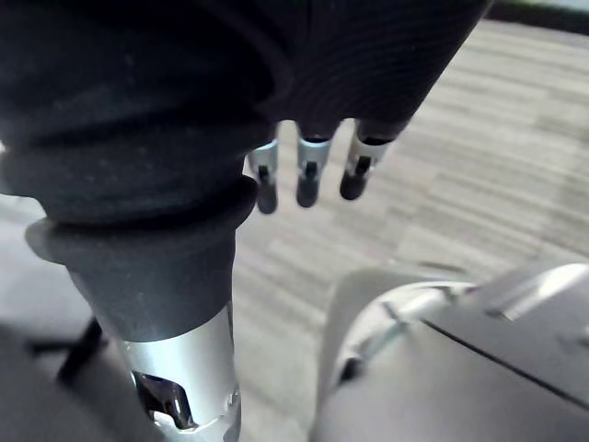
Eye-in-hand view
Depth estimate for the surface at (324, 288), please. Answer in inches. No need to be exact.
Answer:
Around 22 in
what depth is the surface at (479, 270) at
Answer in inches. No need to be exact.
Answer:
Around 19 in
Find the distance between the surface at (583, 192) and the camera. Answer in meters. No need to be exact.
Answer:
Around 0.47 m
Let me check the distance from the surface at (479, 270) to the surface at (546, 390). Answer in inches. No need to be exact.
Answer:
Around 14 in
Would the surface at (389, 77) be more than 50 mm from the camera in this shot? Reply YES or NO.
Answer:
YES
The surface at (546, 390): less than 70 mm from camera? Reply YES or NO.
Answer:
NO
